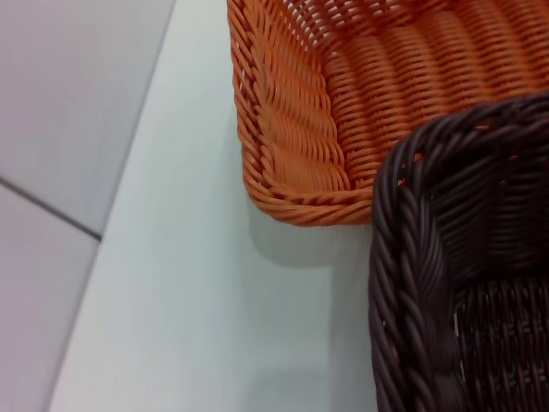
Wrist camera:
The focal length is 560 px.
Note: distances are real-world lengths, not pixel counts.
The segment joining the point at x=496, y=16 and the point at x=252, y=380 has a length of 31.6 centimeters.
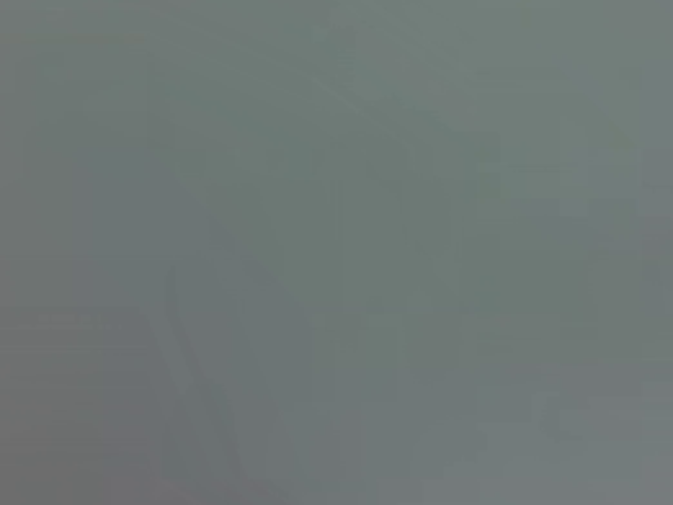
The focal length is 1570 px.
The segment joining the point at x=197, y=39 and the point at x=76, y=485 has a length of 15.7 centimeters.
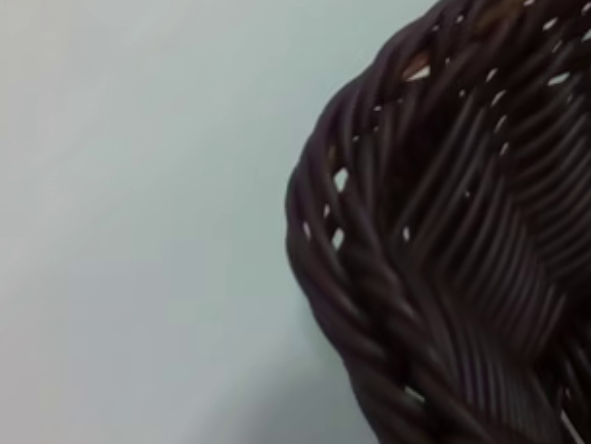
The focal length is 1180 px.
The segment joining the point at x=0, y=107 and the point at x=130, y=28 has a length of 6.2 centimeters.
